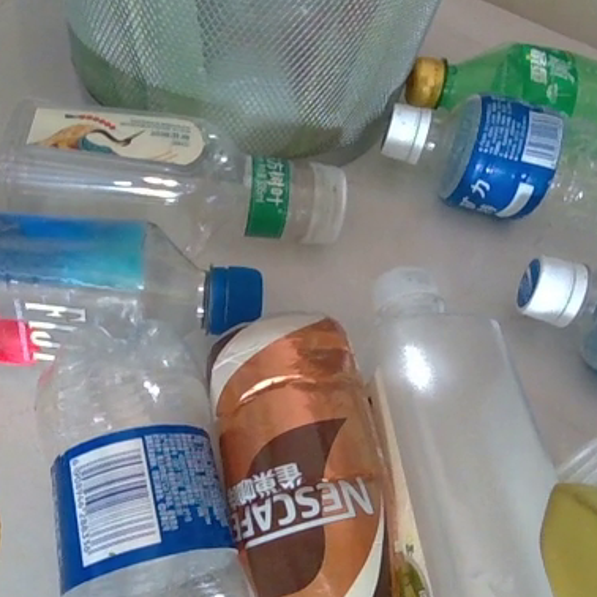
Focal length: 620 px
Q1. Compared with the brown Nescafe bottle at [300, 449], does the blue-labelled bottle at [504, 157] need the focus ring turned more toward infinity?
A1. yes

Q2. If this image were displayed normally, would the blue-labelled bottle at [504, 157] show up on the right or left half?
A2. right

Q3. A rope from the camera is just long enough to reach the blue-labelled bottle at [504, 157]. Would it reach the brown Nescafe bottle at [300, 449] too?
A3. yes

Q4. Which side of the brown Nescafe bottle at [300, 449], right or left from the camera's view, is nearer to the blue-labelled bottle at [504, 157] for a hand to reach in?
A4. right

Q5. If the robot collected items in top-down order as shown in the photo, which of the brown Nescafe bottle at [300, 449] or the blue-labelled bottle at [504, 157] would be collected earlier?
A5. the blue-labelled bottle

Q6. If the photo were read like a map with north at the top, which of the brown Nescafe bottle at [300, 449] or the blue-labelled bottle at [504, 157] would be further south?
A6. the brown Nescafe bottle

